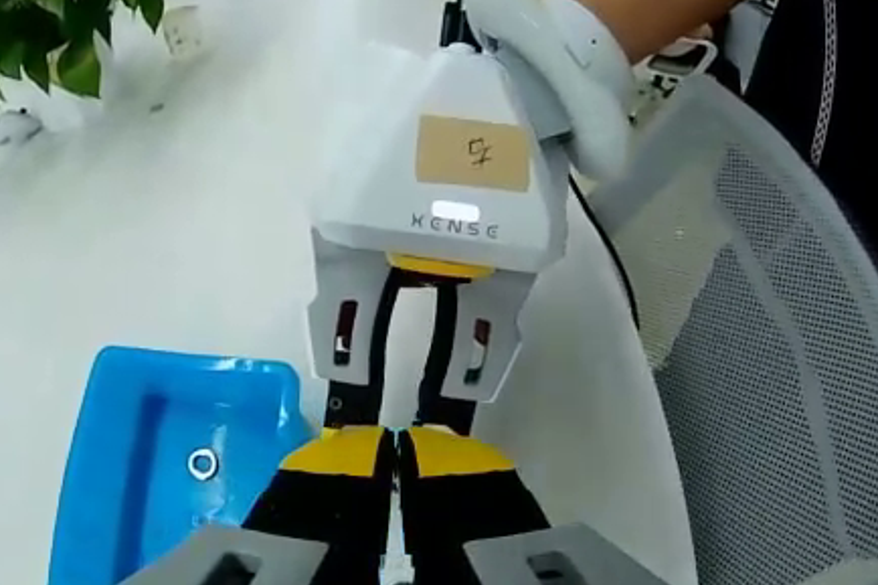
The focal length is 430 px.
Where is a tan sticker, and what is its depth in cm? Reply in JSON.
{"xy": [458, 150], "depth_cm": 9.1}
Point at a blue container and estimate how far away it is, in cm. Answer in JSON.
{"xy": [162, 415], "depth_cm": 21.9}
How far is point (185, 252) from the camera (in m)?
0.317
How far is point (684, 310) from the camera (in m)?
0.279
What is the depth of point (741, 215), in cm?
24.0
